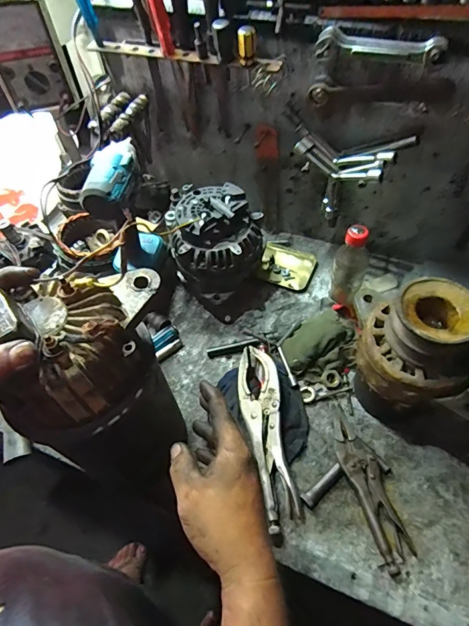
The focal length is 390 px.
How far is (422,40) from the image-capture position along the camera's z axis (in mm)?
488

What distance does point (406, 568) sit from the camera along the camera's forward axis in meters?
0.492

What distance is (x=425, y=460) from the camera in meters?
0.565

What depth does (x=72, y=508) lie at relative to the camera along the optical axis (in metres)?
1.367

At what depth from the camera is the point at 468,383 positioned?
0.482 metres

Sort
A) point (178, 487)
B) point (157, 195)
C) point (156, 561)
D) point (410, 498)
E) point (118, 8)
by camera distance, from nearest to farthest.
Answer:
1. point (178, 487)
2. point (410, 498)
3. point (118, 8)
4. point (157, 195)
5. point (156, 561)

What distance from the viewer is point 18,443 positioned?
1.917 feet

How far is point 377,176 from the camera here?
55.4 cm

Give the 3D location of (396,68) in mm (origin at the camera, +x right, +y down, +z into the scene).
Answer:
(216, -326, 518)

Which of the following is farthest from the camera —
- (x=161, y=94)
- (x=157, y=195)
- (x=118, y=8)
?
(x=157, y=195)

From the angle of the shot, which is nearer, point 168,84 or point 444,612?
point 444,612

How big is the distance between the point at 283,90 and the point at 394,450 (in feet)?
1.886

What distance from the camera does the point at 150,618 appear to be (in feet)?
1.237

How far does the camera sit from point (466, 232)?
0.668 m

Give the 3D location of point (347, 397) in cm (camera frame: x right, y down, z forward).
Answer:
(18.2, 13.5, 62.5)

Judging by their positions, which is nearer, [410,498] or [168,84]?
[410,498]

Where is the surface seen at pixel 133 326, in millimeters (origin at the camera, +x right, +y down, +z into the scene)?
(-95, 13, 367)

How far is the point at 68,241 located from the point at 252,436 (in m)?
0.541

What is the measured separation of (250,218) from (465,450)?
47.5 cm

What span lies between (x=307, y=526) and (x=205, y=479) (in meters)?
0.265

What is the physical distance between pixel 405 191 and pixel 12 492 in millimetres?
1517

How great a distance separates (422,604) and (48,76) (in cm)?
99.7
